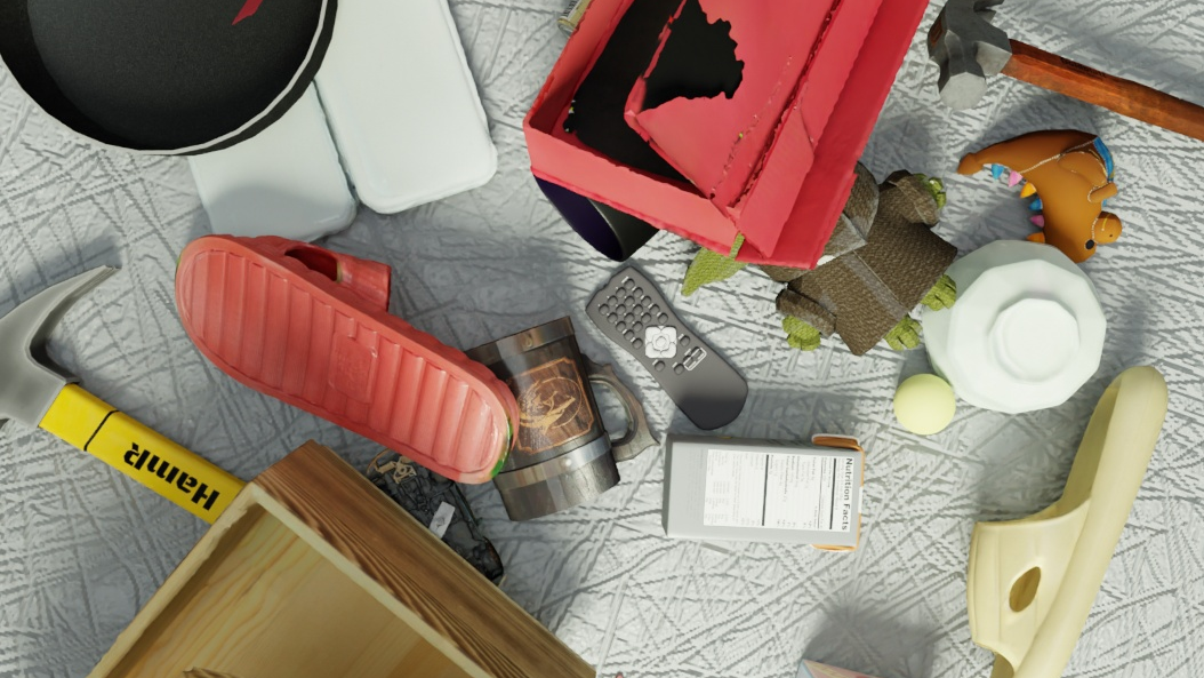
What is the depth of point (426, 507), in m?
0.639
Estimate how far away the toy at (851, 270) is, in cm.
66.4
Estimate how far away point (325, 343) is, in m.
0.601
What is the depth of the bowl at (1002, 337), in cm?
67.3
